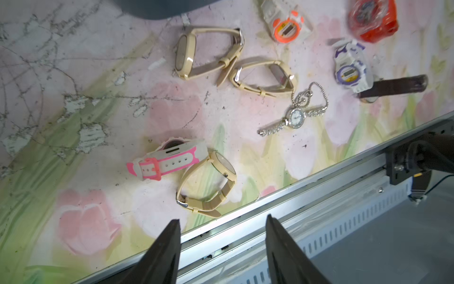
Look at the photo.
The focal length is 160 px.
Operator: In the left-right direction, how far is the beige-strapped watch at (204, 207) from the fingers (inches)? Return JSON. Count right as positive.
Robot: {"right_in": -0.9}
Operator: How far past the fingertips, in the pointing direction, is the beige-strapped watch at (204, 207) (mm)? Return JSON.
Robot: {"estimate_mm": 65}
